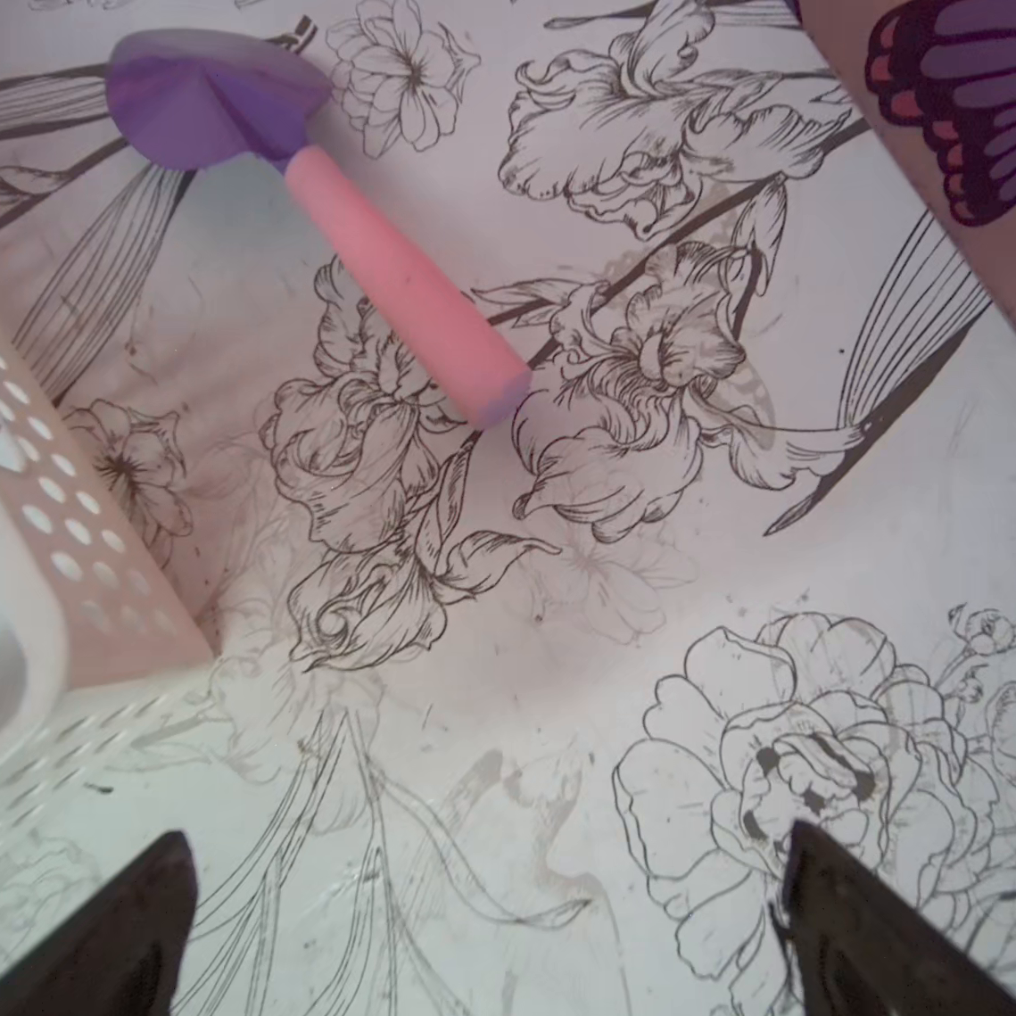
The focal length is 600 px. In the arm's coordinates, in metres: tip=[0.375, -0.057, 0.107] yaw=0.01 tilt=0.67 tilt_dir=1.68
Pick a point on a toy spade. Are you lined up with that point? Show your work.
Toy spade: pixel (341, 213)
Spot straight below the gripper: (513, 763)
Gap right in the image ≈ -0.053 m
Gap up in the image ≈ 0.159 m
Image right, in the arm's axes = (cos(yaw), sin(yaw)) = (cos(0.01), sin(0.01)) = (1.000, 0.010)
Image up, in the arm's axes = (-sin(yaw), cos(yaw)) = (-0.010, 1.000)
Move = gap right × image right + gap up × image up = -0.053 × (1.000, 0.010) + 0.159 × (-0.010, 1.000) = (-0.055, 0.158) m
Target = tip + move = (0.375, -0.057) + (-0.055, 0.158) = (0.320, 0.101) m
Length of the move = √((-0.055)² + 0.158²) = 0.167 m
Lined up (within 0.02 m)? 0.167 ≥ 0.02, so no
